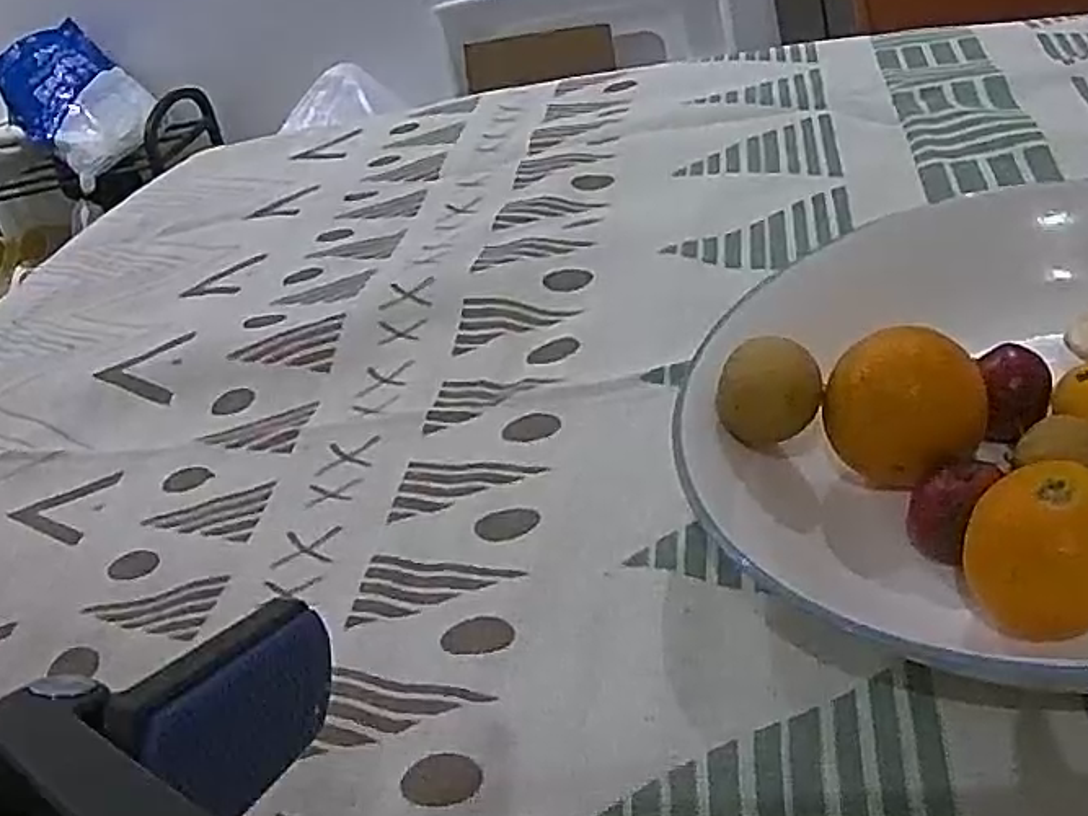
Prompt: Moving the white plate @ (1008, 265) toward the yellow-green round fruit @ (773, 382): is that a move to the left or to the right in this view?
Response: Left.

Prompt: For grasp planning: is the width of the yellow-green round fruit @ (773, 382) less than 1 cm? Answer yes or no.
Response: No.

